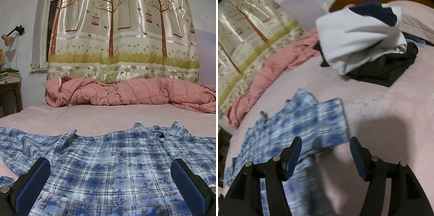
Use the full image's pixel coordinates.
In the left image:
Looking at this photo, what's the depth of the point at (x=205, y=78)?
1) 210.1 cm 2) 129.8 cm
2)
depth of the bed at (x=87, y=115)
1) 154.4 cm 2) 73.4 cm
2)
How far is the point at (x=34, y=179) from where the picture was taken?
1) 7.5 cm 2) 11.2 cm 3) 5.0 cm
1)
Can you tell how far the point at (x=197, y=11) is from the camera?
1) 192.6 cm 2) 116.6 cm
2)
